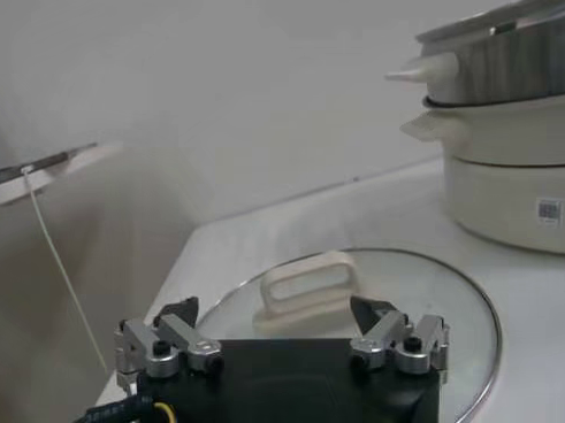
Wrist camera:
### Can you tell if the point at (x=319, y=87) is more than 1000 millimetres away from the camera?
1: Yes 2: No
2

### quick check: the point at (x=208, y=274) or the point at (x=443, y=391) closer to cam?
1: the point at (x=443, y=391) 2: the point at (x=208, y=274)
1

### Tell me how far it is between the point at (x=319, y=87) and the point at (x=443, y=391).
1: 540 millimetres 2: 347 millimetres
1

